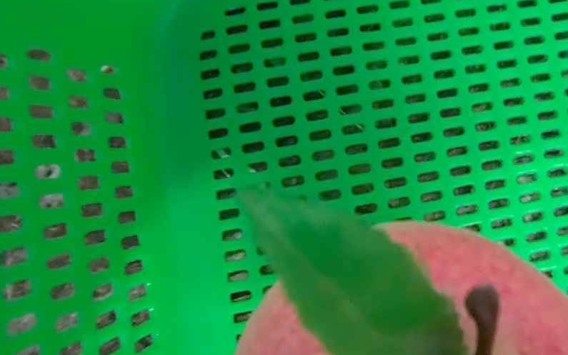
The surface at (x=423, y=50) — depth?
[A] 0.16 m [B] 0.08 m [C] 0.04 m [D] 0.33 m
A
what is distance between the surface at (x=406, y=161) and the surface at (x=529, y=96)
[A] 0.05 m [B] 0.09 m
A
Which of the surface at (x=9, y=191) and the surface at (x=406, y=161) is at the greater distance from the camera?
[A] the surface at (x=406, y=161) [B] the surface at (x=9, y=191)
A
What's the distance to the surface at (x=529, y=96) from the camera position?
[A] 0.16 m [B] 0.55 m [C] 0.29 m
A
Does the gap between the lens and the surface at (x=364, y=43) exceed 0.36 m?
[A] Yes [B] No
B
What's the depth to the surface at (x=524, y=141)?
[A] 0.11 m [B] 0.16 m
B
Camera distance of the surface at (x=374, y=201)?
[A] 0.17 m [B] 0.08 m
A
